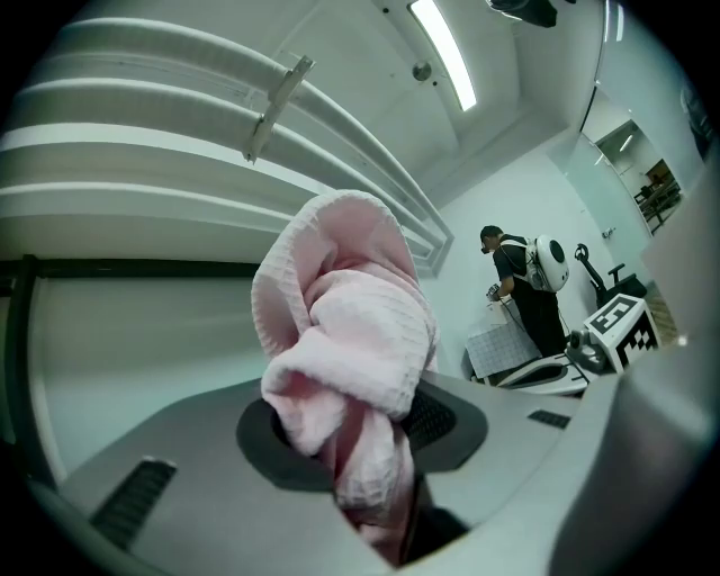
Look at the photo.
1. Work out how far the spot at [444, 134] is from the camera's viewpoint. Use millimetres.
1853 millimetres
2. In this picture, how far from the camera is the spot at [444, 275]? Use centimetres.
236.8 centimetres
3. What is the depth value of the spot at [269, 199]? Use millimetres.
752 millimetres
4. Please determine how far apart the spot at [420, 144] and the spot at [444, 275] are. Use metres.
1.984 metres
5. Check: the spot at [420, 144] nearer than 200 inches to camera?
Yes
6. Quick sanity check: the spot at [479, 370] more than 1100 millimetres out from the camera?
Yes
